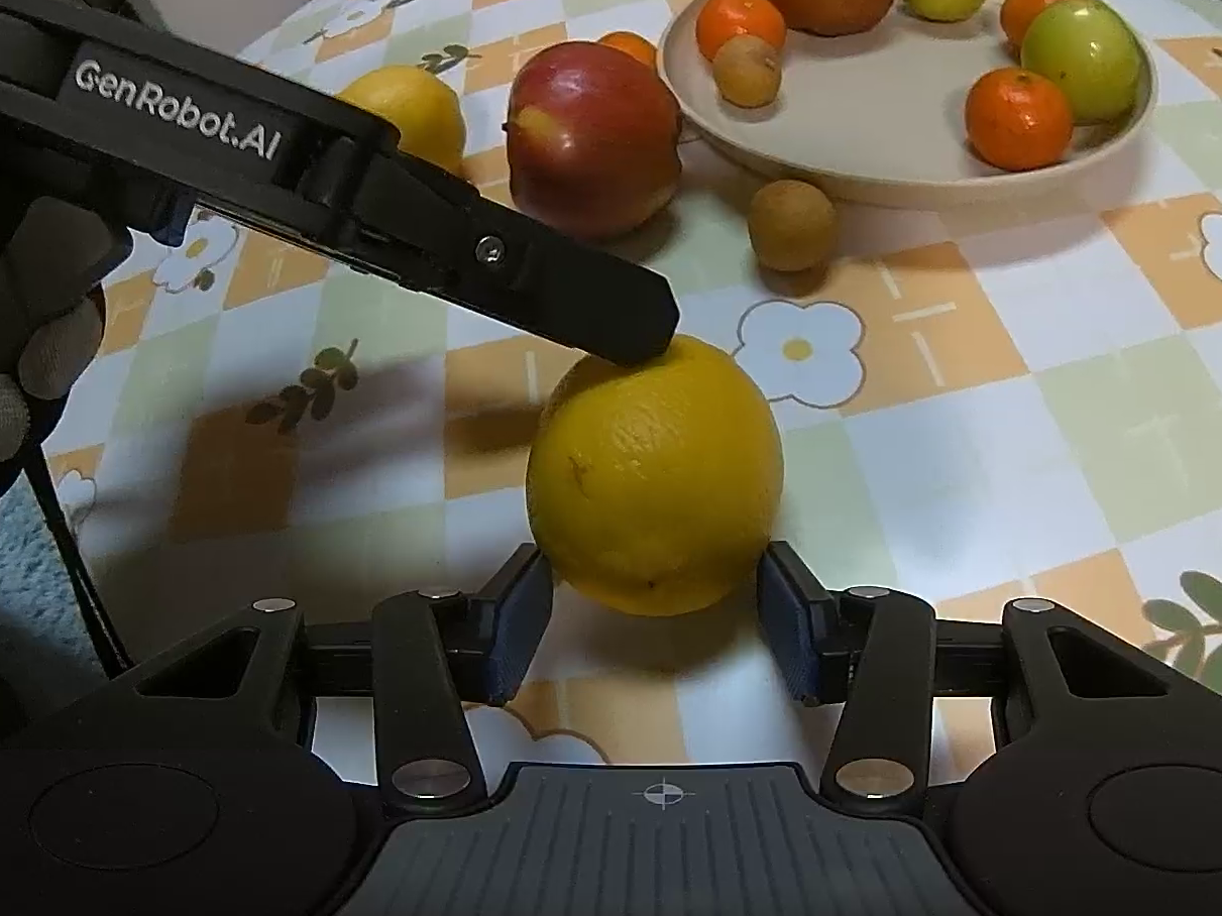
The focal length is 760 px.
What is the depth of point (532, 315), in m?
0.14
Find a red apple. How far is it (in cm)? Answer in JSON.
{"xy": [590, 133], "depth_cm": 21.8}
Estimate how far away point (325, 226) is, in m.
0.10
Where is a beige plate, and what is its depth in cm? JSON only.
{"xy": [866, 120], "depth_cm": 26.3}
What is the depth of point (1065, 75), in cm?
21.7
